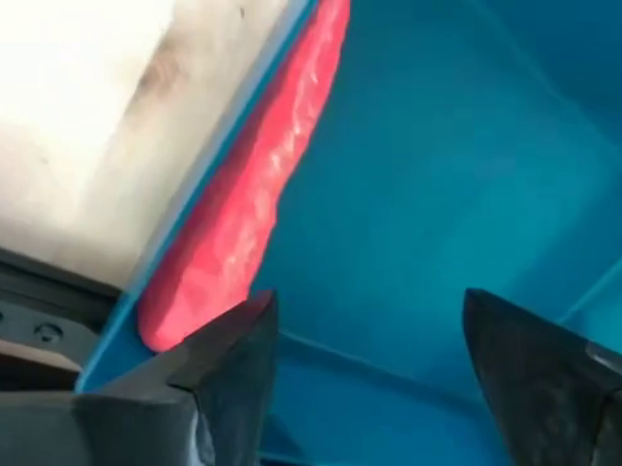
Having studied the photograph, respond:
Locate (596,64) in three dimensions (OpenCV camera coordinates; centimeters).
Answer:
(10.5, -6.2, 14.7)

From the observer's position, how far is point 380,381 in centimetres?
24.2

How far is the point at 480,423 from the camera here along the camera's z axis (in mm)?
260

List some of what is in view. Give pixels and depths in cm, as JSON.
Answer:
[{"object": "blue bin", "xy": [459, 194], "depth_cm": 20.1}, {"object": "carrot", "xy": [253, 194], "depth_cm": 14.1}]

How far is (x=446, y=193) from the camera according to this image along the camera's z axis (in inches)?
7.83

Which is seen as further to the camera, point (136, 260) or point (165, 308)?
point (136, 260)

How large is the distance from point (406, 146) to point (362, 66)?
0.04 meters

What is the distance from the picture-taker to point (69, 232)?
0.17 metres

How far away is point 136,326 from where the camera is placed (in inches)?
6.33

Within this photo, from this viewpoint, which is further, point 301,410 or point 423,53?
point 301,410

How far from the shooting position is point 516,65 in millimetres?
172

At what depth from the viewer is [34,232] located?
17.1 cm

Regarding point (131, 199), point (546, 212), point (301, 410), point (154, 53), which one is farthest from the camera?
point (546, 212)

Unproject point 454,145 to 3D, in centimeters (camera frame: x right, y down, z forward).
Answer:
(6.5, -3.9, 18.6)

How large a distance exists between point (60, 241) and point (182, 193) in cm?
6.3

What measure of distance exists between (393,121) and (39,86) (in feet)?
0.42

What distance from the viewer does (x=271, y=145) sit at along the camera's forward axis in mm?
135

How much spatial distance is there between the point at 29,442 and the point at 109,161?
14.2 cm
